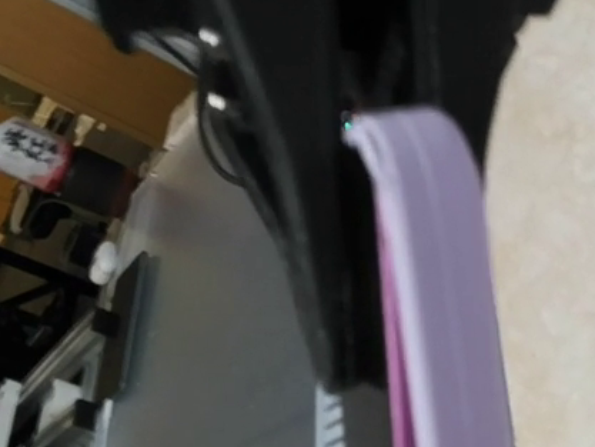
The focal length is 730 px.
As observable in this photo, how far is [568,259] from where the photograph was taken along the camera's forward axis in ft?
0.997

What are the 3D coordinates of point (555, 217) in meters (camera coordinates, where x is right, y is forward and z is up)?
(0.118, 0.320, 0.003)

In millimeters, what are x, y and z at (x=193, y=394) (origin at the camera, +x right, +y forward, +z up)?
(-82, 561, -133)

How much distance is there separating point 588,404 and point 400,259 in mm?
219

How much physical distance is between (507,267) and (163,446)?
35.4 cm

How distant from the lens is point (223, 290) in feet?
1.942

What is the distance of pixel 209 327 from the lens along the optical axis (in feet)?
1.923

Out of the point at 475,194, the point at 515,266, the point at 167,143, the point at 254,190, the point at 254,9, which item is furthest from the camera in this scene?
the point at 167,143

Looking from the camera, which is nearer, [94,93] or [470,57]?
[470,57]

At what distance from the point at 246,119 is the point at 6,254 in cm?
344.8

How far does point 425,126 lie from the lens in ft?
0.283

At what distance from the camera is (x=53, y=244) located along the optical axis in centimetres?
352.3

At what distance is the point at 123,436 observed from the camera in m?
0.653

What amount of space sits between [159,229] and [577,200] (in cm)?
56.2

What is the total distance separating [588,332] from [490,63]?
20.5 cm

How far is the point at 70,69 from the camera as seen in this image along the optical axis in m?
1.564

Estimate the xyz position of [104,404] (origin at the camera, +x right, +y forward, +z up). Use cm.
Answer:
(-19.5, 71.5, -18.2)

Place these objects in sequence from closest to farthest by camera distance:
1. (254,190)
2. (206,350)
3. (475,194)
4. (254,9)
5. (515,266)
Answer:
(475,194) < (254,9) < (254,190) < (515,266) < (206,350)

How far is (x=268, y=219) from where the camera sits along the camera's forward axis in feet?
0.432

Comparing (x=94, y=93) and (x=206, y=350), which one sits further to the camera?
(x=94, y=93)

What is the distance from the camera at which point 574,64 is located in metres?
0.349

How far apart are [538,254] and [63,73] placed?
1.434 metres

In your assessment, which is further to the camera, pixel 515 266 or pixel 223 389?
pixel 223 389
